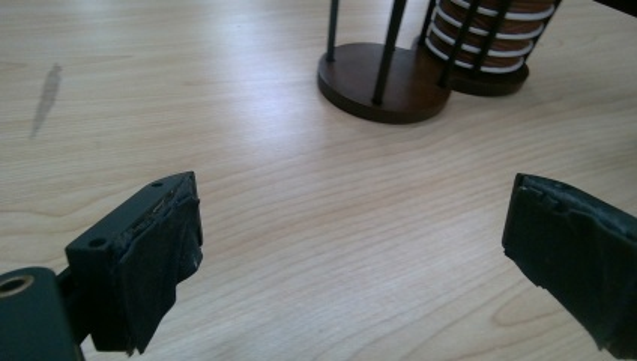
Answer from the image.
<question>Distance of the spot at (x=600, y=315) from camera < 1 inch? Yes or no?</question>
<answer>no</answer>
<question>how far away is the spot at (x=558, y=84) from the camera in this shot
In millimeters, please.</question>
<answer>304 millimeters</answer>
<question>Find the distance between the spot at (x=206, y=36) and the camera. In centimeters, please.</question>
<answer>30.2 centimeters</answer>
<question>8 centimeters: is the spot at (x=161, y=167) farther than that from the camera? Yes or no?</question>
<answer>yes</answer>
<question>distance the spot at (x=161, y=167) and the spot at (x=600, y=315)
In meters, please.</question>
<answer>0.191 meters</answer>
